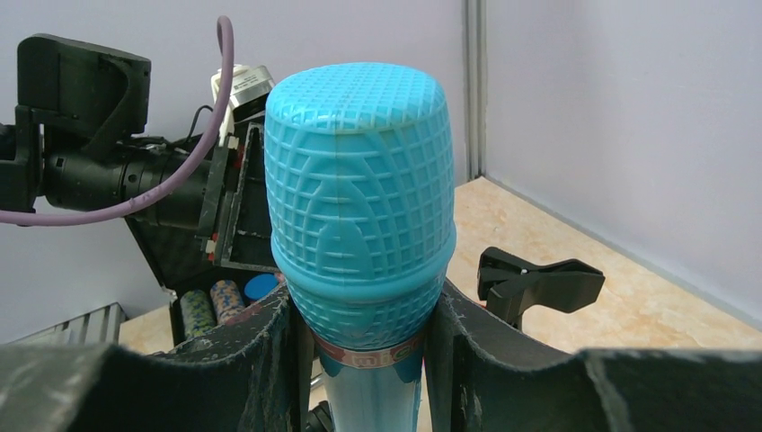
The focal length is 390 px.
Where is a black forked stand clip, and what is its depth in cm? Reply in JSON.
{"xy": [562, 285], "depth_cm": 25.2}
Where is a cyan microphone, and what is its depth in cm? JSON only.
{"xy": [358, 137], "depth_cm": 6.6}
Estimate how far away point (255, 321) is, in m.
0.090
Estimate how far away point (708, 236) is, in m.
0.489
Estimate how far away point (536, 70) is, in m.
0.632
